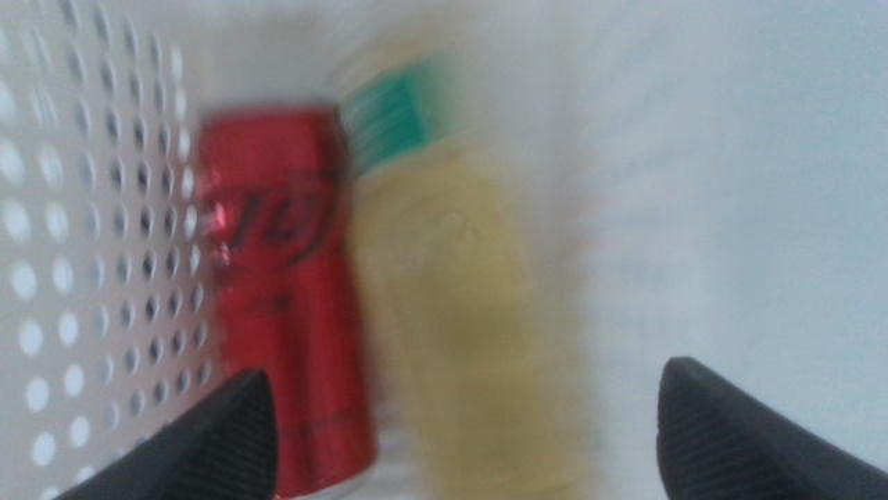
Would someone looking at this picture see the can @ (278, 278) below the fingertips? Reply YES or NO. NO
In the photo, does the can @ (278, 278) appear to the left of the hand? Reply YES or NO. YES
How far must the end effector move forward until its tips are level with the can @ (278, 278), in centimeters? 10.6 centimeters
